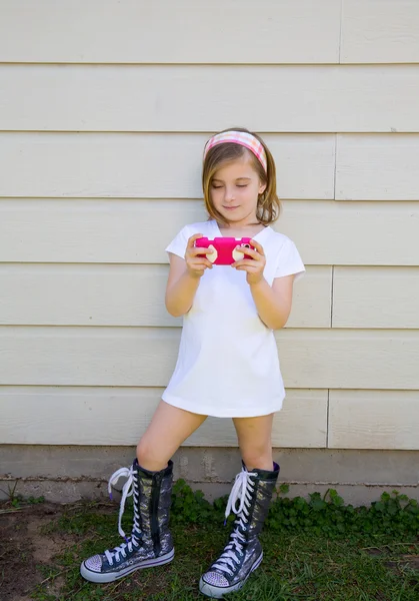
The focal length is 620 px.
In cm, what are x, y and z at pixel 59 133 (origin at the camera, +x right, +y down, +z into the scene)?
(-61, -68, 253)

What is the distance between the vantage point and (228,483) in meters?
2.83

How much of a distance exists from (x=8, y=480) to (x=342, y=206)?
6.32ft

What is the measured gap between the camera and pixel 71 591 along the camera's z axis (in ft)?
7.40

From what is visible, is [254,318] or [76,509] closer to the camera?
[254,318]

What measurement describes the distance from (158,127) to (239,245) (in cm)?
83

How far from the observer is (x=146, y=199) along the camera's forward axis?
2568 mm

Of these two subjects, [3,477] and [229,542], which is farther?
[3,477]

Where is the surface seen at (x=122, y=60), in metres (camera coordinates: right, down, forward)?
(-0.34, -0.94, 2.45)

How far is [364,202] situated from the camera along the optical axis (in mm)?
2547

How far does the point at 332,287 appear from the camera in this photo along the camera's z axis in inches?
103

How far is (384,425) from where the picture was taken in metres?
2.73

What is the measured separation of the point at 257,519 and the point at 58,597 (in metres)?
0.77

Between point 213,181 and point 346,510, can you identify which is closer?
point 213,181

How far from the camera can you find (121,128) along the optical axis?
2502 mm

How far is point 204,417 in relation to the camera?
231 centimetres

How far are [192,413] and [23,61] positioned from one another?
1.53 meters

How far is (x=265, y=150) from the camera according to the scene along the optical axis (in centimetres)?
230

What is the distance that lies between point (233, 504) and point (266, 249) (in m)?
0.96

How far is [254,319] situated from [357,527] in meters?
1.14

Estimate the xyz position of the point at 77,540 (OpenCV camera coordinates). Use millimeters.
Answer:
(-547, 992, 2574)
